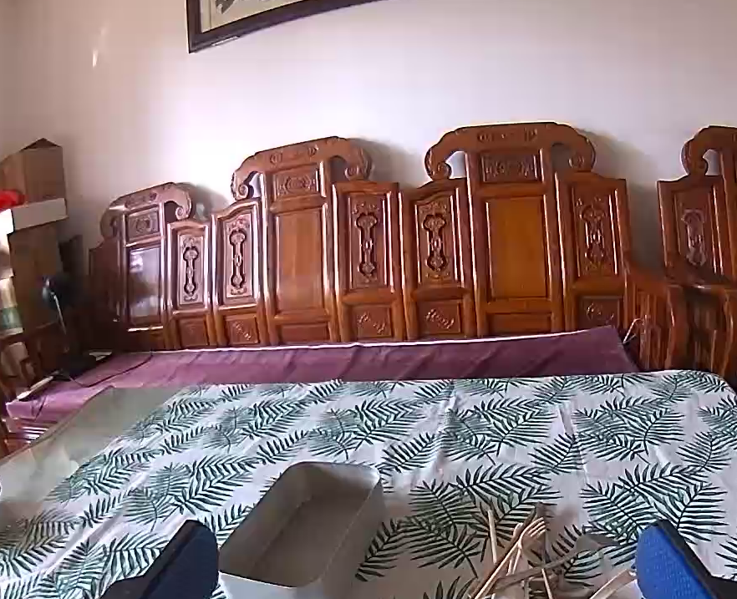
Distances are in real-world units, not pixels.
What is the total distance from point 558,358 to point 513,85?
87.0 centimetres

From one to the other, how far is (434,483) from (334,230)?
3.888 feet

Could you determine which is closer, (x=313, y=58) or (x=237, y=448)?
(x=237, y=448)

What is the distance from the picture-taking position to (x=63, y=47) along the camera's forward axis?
1986 mm

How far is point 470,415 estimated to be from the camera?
2.550ft

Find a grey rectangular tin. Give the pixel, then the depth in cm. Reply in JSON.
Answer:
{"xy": [302, 555], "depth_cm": 49.9}

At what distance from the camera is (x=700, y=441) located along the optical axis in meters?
0.583

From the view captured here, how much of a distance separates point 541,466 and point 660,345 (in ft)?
1.869

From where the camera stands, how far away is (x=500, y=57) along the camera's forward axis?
4.850ft

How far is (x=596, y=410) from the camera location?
728 millimetres

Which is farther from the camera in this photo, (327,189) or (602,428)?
(327,189)

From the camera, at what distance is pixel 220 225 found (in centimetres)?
183.7

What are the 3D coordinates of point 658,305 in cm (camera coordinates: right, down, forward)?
(62.8, -0.6, 100.2)

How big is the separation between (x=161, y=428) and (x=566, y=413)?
716mm

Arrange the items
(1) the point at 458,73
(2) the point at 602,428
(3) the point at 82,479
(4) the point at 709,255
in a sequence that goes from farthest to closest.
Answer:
(1) the point at 458,73, (4) the point at 709,255, (3) the point at 82,479, (2) the point at 602,428

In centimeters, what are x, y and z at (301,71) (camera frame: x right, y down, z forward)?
(-24.9, -80.5, 167.9)

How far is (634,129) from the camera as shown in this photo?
1.393 metres

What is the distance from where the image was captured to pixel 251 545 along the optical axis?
0.494 m
